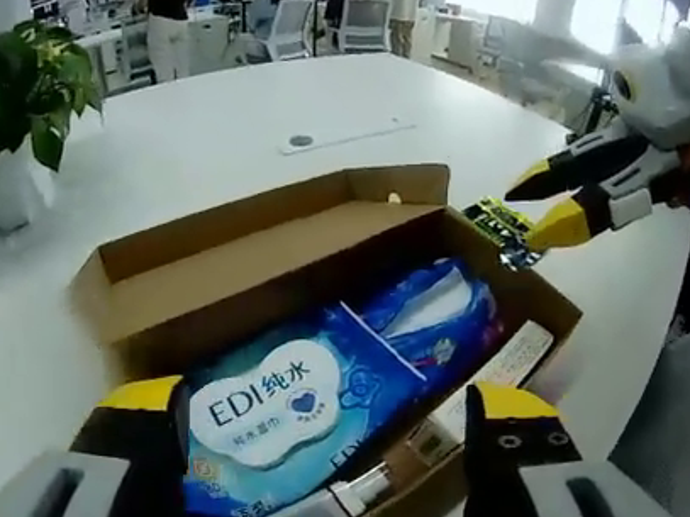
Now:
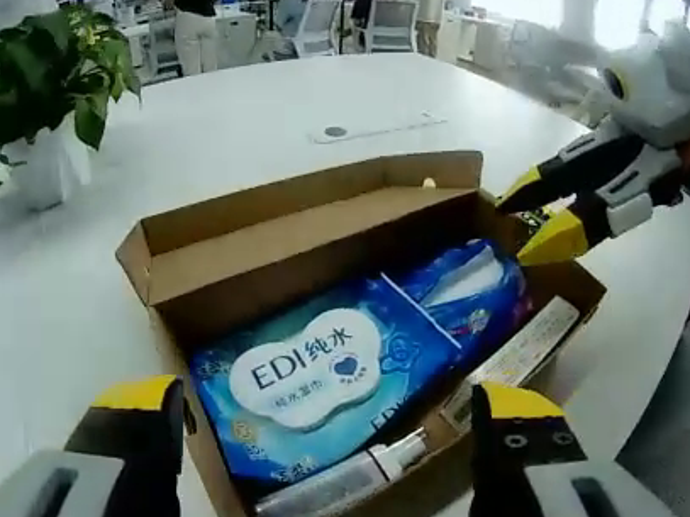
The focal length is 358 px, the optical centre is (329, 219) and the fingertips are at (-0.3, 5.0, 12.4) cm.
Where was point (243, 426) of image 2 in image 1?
[203, 463]
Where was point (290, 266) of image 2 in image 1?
[249, 294]
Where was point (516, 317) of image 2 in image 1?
[486, 344]
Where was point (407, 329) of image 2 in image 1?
[368, 362]
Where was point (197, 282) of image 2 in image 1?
[154, 316]
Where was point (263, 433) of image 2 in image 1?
[223, 470]
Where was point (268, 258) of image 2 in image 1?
[226, 286]
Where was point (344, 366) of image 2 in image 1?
[302, 402]
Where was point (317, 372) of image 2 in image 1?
[275, 408]
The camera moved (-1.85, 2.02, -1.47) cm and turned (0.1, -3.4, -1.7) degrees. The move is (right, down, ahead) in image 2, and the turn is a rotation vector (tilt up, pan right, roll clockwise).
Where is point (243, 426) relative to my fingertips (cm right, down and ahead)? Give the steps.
Same point in image 1: (203, 463)
Lens distortion: too large to triangulate
Depth by eye: about 19.3 cm
Right of the camera: about -5.4 cm
Down from the camera: about 12.9 cm
Offset = (right, down, depth) - fingertips = (-5.4, 12.9, 19.3) - (-0.3, 5.0, 12.4) = (-5.1, 7.9, 6.9) cm
Between the fingers? no
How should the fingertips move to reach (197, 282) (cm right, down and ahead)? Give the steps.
Same point in image 1: (154, 316)
Lens distortion: too large to triangulate
Depth by eye: about 22.1 cm
Right of the camera: about -8.6 cm
Down from the camera: about 4.1 cm
Offset = (right, down, depth) - fingertips = (-8.6, 4.1, 22.1) - (-0.3, 5.0, 12.4) = (-8.3, -0.9, 9.7) cm
Between the fingers? no
